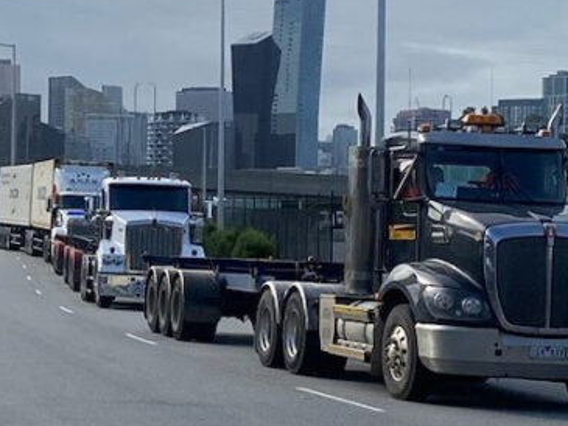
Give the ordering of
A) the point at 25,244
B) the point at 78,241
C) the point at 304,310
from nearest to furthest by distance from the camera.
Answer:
1. the point at 304,310
2. the point at 78,241
3. the point at 25,244

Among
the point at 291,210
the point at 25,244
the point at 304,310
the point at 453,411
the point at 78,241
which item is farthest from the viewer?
the point at 25,244

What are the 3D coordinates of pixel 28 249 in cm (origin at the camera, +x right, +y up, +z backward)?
(-993, -142, -6924)

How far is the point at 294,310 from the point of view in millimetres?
22824

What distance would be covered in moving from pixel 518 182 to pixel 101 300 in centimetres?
2054

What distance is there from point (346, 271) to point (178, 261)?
332 inches

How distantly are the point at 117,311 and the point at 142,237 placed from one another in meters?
1.89

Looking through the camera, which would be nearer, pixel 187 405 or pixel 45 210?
pixel 187 405

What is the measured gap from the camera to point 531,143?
20313 mm

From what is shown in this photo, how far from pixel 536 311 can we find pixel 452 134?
245cm

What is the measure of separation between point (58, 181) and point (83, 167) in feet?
2.91

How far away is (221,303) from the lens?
2840 centimetres

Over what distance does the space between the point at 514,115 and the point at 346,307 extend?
14774 millimetres

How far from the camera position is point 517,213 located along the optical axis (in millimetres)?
19747

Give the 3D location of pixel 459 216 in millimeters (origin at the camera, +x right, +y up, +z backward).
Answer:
(1912, -42, -19452)

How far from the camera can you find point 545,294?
1896 cm

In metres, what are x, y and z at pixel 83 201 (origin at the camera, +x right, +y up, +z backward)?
(-6.08, 0.35, -53.88)

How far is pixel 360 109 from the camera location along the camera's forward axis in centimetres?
2077

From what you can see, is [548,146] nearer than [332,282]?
Yes

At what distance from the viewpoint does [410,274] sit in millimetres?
19504

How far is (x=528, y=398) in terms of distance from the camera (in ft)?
68.7

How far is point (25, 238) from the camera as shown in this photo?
70.3m

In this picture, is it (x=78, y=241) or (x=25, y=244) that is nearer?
(x=78, y=241)
